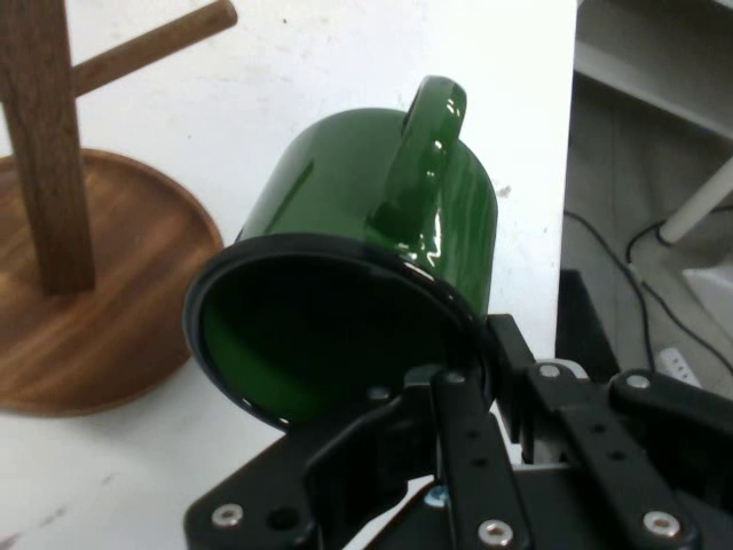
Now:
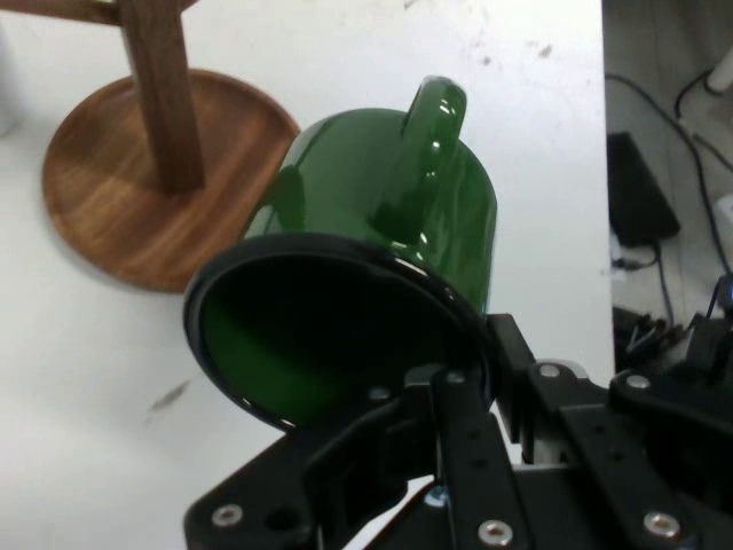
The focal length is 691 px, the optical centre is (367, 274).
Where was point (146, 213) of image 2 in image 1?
[14, 312]
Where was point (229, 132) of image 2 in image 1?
[140, 229]
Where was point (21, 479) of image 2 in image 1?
out of view
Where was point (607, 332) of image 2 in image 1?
hidden
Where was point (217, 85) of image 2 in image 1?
[136, 174]
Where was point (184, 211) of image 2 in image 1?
[63, 315]
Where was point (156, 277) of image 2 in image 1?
[7, 395]
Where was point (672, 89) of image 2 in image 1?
[625, 234]
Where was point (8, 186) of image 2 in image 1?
out of view
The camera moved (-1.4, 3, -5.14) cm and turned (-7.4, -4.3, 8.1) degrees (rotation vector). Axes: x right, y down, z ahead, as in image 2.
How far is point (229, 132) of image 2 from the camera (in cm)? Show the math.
Same point in image 1: (140, 229)
Lens distortion: small
Without the rotation = (140, 229) rotated by (7.4, 4.3, -8.1) degrees = (183, 169)
Shift in x = 183 − 229 = -46 px
Pixels from centre = 183 − 367 = -184 px
Depth = (focal length × move right − pixels from centre × move ahead) ÷ shift = (691 × (-1.4) − (-184) × (-5.14)) ÷ (-46) = (-967.4 − 945.76) ÷ (-46) = -1913.16 ÷ (-46) = 41.6 cm
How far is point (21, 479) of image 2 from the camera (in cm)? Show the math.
Same point in image 1: out of view, so can't triangulate
Depth by eye ≈ 32.1 cm
